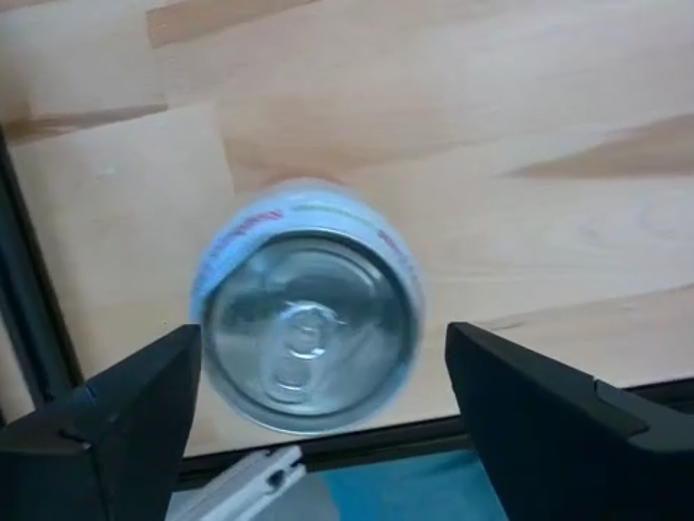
the dark-topped metal can alignment move from the tool axis: 0.5 cm left / 1.2 cm up
